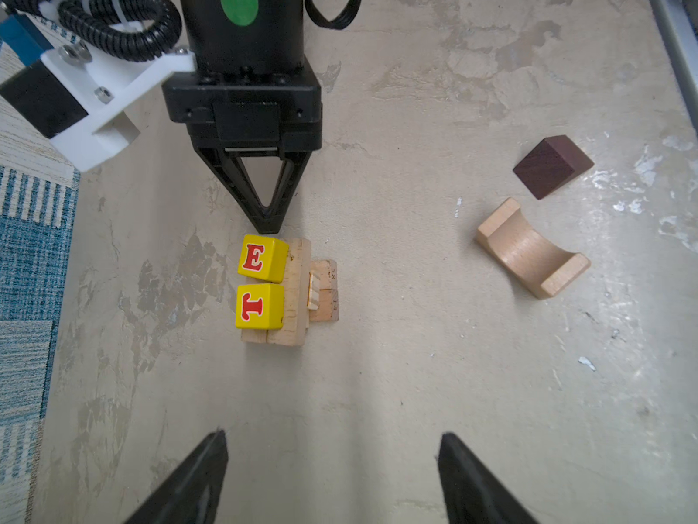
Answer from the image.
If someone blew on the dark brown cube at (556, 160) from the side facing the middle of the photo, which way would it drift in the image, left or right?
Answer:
right
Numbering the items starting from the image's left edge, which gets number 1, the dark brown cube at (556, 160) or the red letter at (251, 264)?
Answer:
the red letter
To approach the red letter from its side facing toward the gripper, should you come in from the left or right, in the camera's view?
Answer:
right
